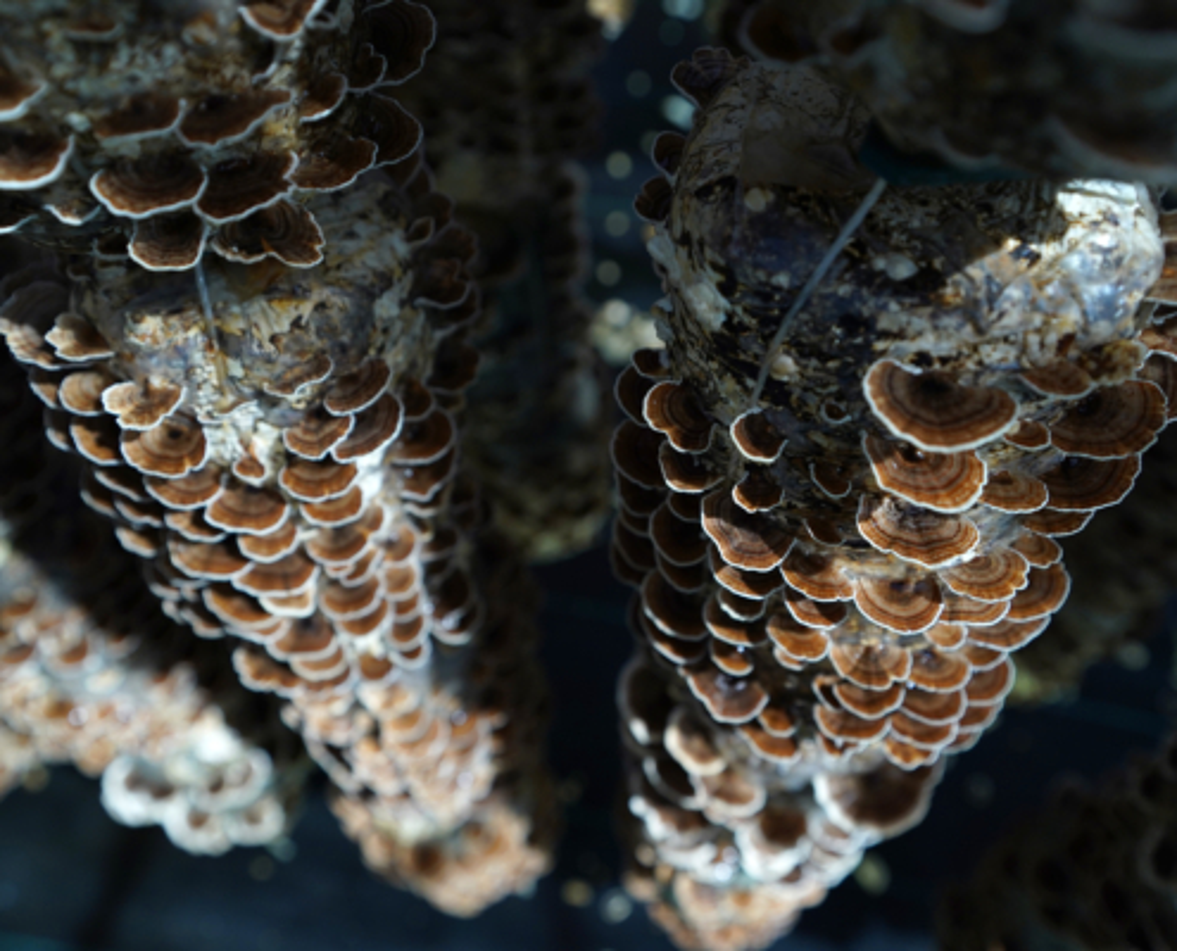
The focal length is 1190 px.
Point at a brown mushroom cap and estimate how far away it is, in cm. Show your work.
Pixel: (938, 407)
Edge pixels: (864, 388), (1009, 426)
Apparent size = √((1009 - 864)² + (426 - 388)²) = 150 px
Physical size ≈ 4.0 cm
Distance = focal length × physical size / apparent size = 1190 × 4.0 / 150 = 31.7 cm
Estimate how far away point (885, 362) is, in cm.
32.2
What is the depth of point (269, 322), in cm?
39.5
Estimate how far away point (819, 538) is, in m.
0.383
